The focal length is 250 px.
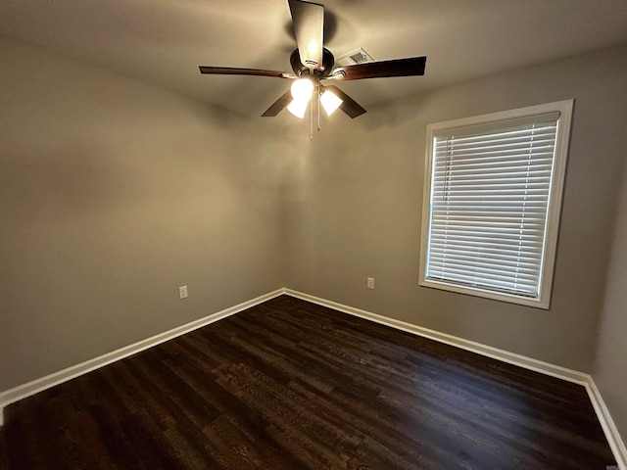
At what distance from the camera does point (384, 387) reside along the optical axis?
1.81 metres

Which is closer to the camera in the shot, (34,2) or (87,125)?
(34,2)

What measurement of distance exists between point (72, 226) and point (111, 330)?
90 centimetres

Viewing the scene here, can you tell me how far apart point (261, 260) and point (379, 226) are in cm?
159

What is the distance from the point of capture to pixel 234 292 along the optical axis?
3.01m

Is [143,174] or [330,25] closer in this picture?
[330,25]

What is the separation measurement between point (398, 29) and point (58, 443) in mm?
3092

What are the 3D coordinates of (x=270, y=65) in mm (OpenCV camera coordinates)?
(-323, -1289, 1884)

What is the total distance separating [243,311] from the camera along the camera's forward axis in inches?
120

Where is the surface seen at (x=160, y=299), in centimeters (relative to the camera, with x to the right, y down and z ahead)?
(-146, 61, 237)

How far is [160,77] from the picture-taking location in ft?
6.77

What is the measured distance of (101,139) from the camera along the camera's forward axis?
1923mm

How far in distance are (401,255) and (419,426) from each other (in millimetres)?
1447

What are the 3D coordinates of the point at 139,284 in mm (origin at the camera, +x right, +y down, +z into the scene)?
(-1556, 443, 2223)

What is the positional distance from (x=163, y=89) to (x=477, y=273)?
128 inches

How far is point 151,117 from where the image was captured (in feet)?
7.17

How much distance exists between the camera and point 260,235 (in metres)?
3.24

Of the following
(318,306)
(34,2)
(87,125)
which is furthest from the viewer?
(318,306)

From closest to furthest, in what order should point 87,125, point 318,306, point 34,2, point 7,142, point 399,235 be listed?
point 34,2 → point 7,142 → point 87,125 → point 399,235 → point 318,306

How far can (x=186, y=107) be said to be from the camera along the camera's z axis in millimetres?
2396

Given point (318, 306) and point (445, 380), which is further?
point (318, 306)

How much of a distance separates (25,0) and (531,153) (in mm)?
3234

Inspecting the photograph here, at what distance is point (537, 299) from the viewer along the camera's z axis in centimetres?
193
